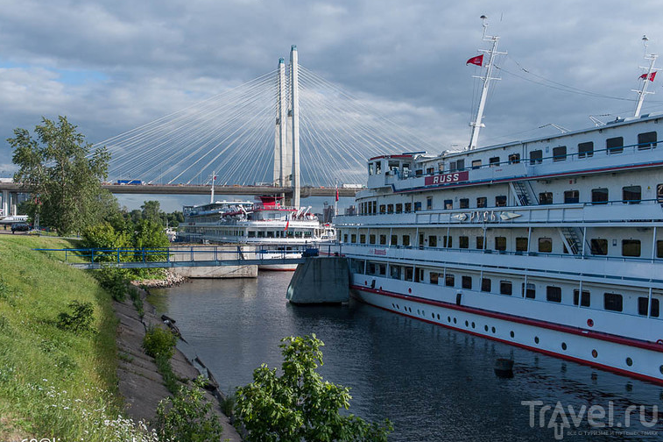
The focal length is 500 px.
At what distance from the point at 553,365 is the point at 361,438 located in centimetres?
1694

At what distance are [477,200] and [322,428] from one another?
24.9m

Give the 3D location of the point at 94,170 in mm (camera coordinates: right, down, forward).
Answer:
(-21916, -4647, 45604)

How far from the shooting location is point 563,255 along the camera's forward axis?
24253mm

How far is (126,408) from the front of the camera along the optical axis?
1165 centimetres

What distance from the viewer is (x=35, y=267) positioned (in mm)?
24656

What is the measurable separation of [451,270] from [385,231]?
8264mm

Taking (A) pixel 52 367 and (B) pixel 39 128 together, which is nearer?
(A) pixel 52 367

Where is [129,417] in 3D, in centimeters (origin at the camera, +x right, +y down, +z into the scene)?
(-451, 438, 1100)

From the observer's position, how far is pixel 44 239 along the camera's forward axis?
43553 mm

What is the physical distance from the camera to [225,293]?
1890 inches

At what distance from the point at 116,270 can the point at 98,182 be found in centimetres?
1702

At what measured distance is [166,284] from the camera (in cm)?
5316

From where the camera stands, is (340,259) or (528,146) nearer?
(528,146)

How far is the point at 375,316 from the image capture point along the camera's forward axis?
35.4 metres

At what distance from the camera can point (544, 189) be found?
2725 cm

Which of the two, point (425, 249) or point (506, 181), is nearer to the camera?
point (506, 181)

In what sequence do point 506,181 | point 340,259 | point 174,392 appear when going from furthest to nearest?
1. point 340,259
2. point 506,181
3. point 174,392

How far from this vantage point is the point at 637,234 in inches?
870

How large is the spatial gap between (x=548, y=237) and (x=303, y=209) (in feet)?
182

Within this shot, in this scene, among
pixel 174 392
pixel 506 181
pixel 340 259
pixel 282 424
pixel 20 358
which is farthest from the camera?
pixel 340 259

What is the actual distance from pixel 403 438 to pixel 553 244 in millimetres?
14642

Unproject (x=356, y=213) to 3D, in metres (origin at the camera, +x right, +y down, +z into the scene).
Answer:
(2.09, -0.63, 42.40)
